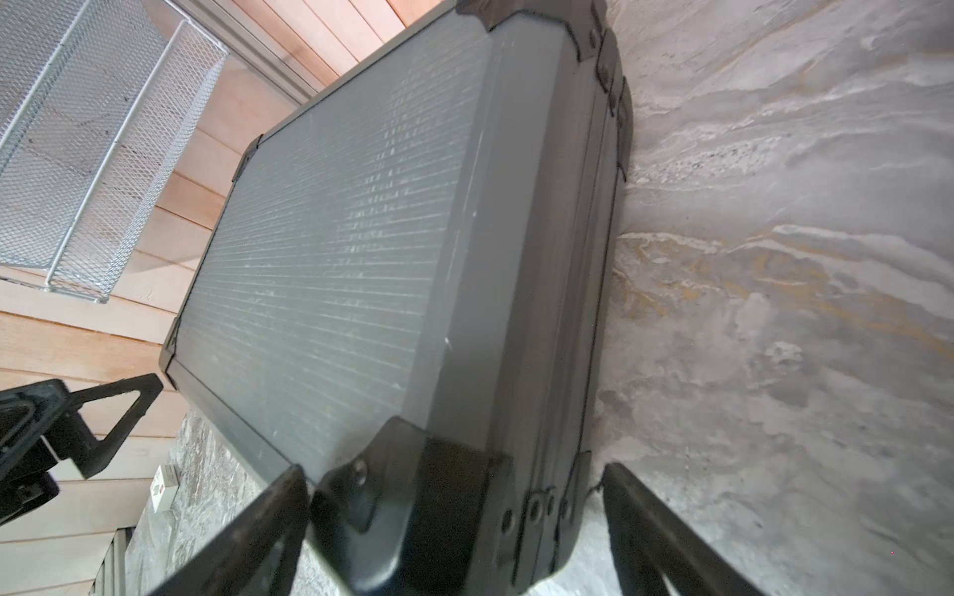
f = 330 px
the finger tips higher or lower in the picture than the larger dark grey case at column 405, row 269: lower
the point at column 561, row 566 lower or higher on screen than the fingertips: lower
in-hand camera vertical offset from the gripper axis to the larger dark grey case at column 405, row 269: up by 1.9 inches
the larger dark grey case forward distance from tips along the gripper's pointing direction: 1.4 inches
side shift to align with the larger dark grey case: left by 0.7 inches
